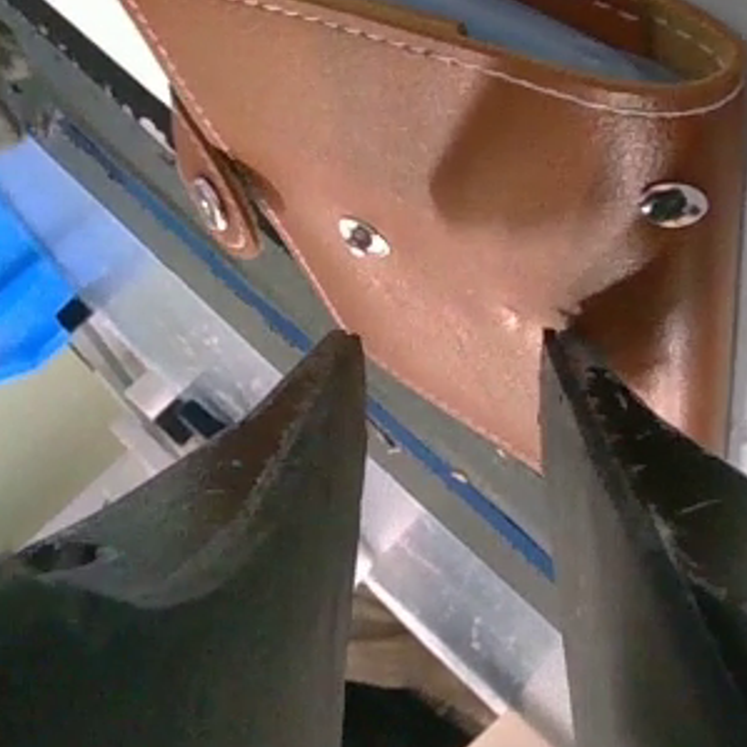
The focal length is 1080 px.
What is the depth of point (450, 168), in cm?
12.6
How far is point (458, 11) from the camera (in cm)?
11.6
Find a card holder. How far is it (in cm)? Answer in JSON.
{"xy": [495, 193], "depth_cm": 12.4}
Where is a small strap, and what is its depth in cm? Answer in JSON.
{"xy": [216, 193], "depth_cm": 17.7}
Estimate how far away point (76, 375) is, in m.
1.77
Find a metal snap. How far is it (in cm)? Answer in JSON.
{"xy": [670, 206], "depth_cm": 10.8}
